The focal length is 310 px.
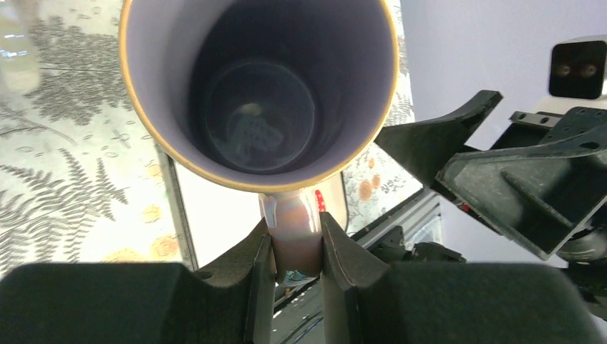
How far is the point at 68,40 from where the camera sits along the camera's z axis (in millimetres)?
262

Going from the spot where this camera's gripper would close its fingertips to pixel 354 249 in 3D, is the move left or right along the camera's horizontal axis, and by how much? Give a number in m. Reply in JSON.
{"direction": "right", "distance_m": 0.017}

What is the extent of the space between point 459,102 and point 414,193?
0.768 ft

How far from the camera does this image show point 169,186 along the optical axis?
1.057 ft

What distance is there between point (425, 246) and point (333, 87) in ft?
1.44

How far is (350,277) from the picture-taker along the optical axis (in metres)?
0.07

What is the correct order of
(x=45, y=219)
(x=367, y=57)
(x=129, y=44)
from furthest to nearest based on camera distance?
(x=45, y=219), (x=367, y=57), (x=129, y=44)

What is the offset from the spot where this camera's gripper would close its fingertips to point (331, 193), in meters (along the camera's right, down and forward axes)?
(0.045, 0.010, 0.347)

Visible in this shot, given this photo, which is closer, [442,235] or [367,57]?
[367,57]

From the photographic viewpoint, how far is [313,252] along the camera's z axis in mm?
117

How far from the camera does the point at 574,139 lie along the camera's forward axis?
6.86 inches

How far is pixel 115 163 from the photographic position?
0.944ft

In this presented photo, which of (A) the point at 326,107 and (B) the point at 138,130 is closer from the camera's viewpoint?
(A) the point at 326,107

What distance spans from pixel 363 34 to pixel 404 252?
1.652 ft

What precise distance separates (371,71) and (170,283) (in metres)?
0.10

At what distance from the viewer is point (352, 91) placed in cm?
12.5

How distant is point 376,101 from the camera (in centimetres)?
10.7

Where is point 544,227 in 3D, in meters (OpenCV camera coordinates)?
(0.139, 0.030, 0.177)

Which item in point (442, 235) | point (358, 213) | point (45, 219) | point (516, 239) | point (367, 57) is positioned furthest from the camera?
point (442, 235)

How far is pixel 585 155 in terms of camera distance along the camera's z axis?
163 mm

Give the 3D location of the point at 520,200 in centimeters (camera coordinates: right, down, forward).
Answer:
(12.3, 1.4, 17.4)

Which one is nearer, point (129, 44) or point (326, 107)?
point (129, 44)

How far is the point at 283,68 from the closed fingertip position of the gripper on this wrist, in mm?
71

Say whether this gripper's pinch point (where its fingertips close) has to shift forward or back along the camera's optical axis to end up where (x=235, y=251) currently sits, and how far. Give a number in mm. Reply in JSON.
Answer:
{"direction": "back", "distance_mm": 56}

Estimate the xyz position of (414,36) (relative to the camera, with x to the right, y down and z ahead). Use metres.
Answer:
(0.252, -0.319, 0.706)

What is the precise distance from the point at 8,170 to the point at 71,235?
68mm

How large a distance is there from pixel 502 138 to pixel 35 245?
0.40 m
